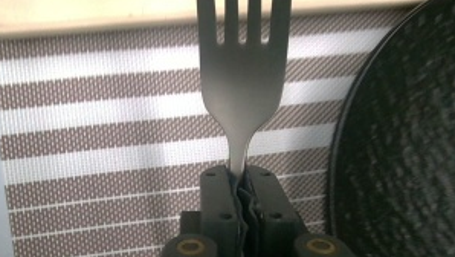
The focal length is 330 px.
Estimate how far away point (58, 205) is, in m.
0.153
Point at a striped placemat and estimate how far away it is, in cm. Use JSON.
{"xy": [110, 138], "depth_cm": 15.5}
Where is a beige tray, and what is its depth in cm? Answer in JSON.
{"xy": [0, 13], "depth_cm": 14.8}
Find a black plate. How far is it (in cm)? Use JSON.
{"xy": [429, 191], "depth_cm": 16.3}
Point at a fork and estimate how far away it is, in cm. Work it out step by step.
Pixel: (240, 66)
Endpoints: (202, 87), (281, 87)
Size in pixels = 281 - 202 = 79 px
Real size ≈ 2.3 cm
Depth = focal length · real size / size in pixels = 330 · 2.3 / 79 = 9.6 cm
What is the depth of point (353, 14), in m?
0.169
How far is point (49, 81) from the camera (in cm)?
15.1
